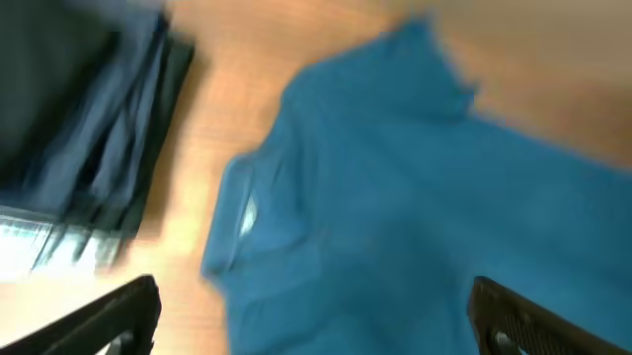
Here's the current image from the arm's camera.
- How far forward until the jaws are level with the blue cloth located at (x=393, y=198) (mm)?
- The blue cloth located at (x=393, y=198) lies ahead of the gripper tips, along the gripper axis, by 317 mm.
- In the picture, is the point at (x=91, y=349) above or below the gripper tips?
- In the picture, the point at (x=91, y=349) is below the gripper tips.
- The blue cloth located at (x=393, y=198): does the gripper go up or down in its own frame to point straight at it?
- To aim directly at the blue cloth located at (x=393, y=198), the end effector must shift, in its own frame, down.
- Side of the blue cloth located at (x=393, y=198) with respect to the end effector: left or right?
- From the hand's current position, the blue cloth located at (x=393, y=198) is to the right.
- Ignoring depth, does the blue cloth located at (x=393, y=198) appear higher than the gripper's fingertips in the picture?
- Yes.
